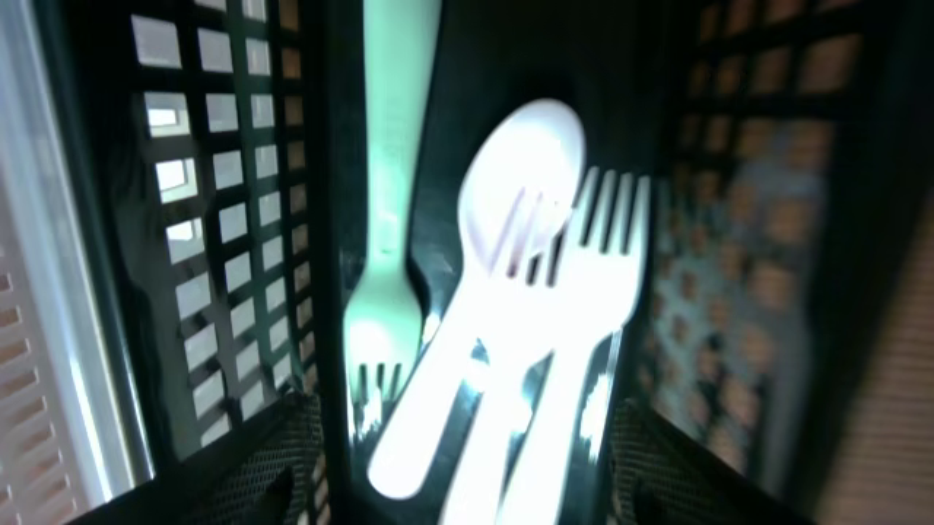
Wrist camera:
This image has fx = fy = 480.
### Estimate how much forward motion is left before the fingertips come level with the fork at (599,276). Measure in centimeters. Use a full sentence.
The along-axis distance from the fingertips to the fork at (599,276) works out to 6.2 cm.

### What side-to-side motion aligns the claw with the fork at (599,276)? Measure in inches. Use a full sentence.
The left/right gap between the gripper fingers and the fork at (599,276) measures 1.7 in right.

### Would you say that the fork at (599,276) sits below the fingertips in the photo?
No.

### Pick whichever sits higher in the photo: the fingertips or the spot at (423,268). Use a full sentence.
In the photo, the spot at (423,268) appears higher than the fingertips.

